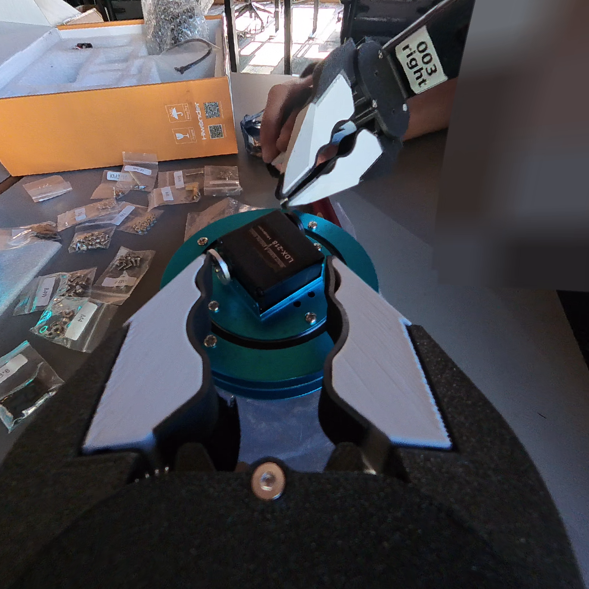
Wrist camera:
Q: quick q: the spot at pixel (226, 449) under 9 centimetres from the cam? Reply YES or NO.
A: NO
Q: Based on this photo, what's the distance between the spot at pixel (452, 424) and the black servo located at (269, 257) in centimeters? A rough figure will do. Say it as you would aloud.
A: ten centimetres
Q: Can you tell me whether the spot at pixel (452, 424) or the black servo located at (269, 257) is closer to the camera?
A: the spot at pixel (452, 424)
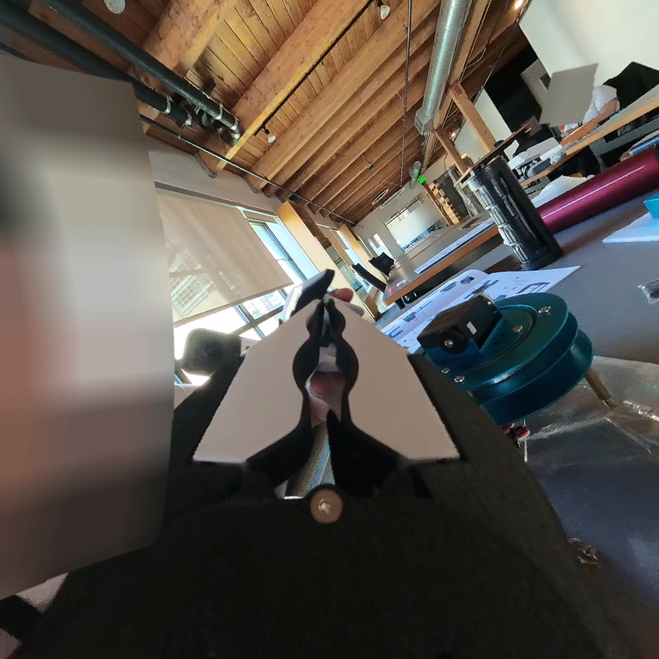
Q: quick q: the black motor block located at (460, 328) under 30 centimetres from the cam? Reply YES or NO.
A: YES
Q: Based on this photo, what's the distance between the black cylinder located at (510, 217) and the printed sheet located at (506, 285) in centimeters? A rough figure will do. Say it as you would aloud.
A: eleven centimetres
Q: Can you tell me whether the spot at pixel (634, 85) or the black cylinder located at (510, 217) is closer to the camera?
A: the black cylinder located at (510, 217)
